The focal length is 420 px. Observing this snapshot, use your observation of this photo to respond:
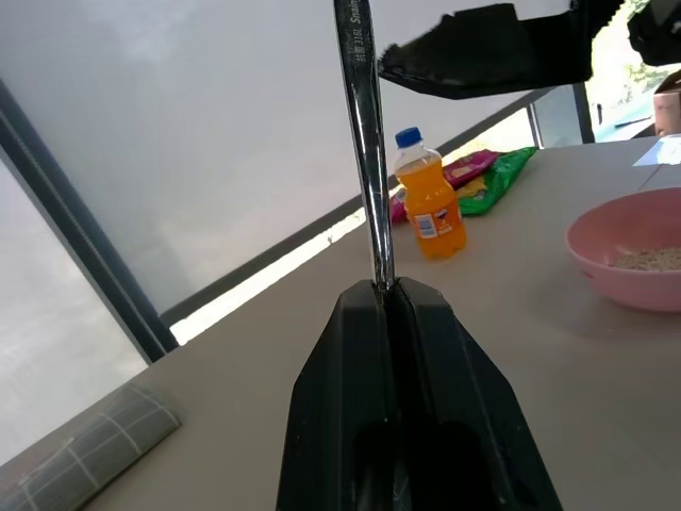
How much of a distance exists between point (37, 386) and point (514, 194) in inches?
30.25

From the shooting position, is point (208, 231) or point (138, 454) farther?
point (208, 231)

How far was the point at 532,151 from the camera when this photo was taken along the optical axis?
664 millimetres

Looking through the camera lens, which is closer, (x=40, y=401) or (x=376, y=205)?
(x=376, y=205)

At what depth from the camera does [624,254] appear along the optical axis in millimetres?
358

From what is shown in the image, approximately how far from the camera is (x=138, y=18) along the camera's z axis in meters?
0.652

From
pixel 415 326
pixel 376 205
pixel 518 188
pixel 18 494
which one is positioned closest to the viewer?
pixel 415 326

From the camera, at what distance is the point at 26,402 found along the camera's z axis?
0.628 meters

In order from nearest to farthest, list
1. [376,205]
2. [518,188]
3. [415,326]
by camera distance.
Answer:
1. [415,326]
2. [376,205]
3. [518,188]

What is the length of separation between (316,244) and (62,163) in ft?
1.472

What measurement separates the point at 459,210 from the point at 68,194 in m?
0.573

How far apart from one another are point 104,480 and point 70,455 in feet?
0.144

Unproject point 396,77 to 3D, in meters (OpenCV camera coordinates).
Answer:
(0.019, -0.064, 0.148)

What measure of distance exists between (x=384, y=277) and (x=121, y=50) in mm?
729

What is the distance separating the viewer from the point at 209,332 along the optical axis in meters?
0.569

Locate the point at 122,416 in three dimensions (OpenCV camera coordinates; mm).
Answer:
(-215, 156, 410)

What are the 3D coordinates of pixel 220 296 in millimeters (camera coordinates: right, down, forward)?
(-217, 68, 756)

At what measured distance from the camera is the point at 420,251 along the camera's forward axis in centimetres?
55.3

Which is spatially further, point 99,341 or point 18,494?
point 99,341

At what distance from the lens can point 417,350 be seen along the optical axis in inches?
2.62

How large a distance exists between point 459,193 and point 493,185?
0.158ft

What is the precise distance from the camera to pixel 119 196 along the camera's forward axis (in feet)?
2.185

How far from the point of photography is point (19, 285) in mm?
621
